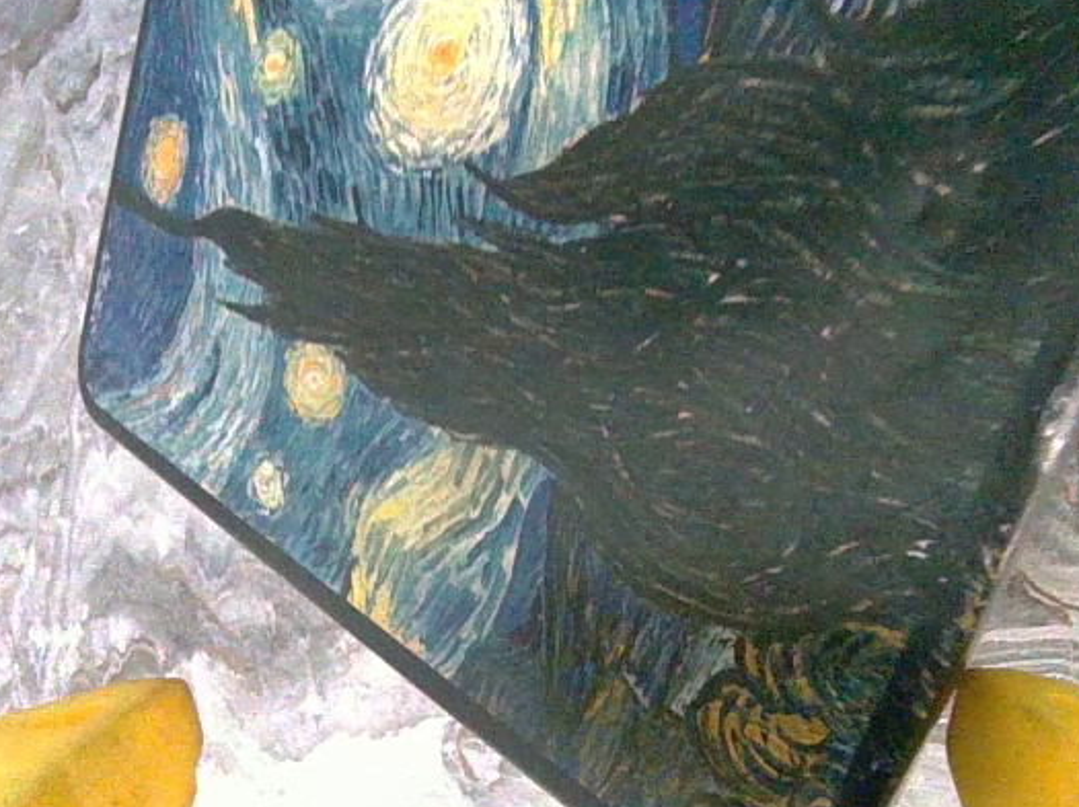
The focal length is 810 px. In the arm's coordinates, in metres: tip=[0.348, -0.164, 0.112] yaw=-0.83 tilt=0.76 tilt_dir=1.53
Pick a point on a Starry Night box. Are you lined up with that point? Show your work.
Starry Night box: at (609, 294)
Going straight down, the gripper lands at: (607, 703)
Error right in the picture ≈ 0.003 m
Error up in the picture ≈ 0.050 m
Picture right, in the arm's axes = (cos(yaw), sin(yaw)) = (cos(-0.83), sin(-0.83)) = (0.675, -0.738)
Picture up, in the arm's axes = (-sin(yaw), cos(yaw)) = (0.738, 0.675)
Move = error right · picture right + error up · picture up = 0.003 · (0.675, -0.738) + 0.050 · (0.738, 0.675) = (0.039, 0.032) m
Goal = tip + move = (0.348, -0.164) + (0.039, 0.032) = (0.387, -0.132) m
Length of the move = √(0.039² + 0.032²) = 0.050 m
Lined up (within 0.02 m)? 0.050 ≥ 0.02, so no
